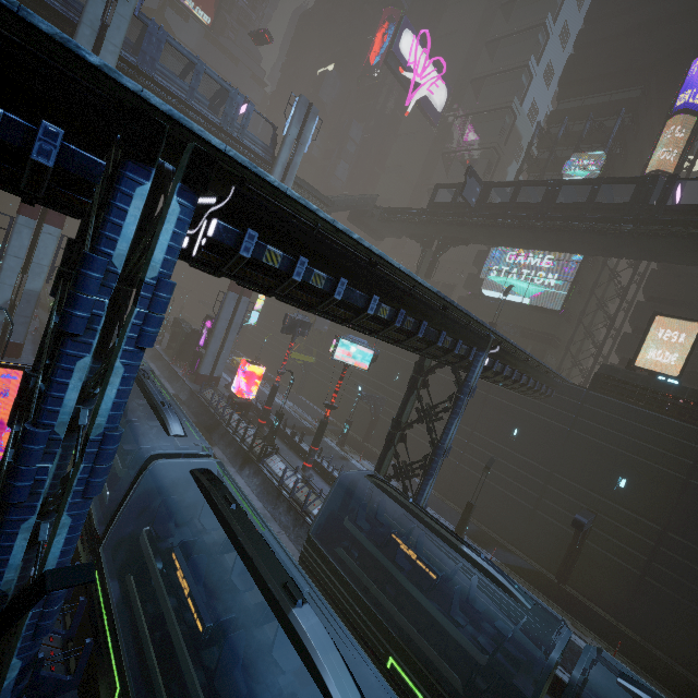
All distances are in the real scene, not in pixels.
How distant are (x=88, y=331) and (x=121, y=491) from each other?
9.81m

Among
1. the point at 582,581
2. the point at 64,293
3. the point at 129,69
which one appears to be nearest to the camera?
the point at 64,293

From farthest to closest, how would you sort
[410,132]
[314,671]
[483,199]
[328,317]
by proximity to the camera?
[410,132], [483,199], [328,317], [314,671]

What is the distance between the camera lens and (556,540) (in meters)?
22.8

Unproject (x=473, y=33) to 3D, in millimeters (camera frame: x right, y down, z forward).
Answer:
(20384, -51539, 56969)

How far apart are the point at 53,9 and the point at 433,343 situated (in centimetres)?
2906

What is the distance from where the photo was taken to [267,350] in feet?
164

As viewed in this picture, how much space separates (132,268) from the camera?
7.88 meters

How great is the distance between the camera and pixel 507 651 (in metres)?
9.88

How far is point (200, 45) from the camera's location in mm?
78438

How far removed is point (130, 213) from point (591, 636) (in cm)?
2597

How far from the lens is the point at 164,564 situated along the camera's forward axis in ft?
26.9

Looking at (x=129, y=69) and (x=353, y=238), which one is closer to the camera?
(x=353, y=238)

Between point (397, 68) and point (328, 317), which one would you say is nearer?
point (328, 317)

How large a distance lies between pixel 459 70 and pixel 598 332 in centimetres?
4732

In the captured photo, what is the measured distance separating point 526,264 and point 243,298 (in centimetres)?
3015

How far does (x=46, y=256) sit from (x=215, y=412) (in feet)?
49.1

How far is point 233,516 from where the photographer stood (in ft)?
25.5

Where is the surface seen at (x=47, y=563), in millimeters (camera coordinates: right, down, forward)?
(-5529, 3929, 6398)

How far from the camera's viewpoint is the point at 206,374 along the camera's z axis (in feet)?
105

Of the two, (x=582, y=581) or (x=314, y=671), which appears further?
(x=582, y=581)

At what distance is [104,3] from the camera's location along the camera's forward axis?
68.5ft

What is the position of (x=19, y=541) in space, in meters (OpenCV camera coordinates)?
(-5.68, 3.31, 6.01)
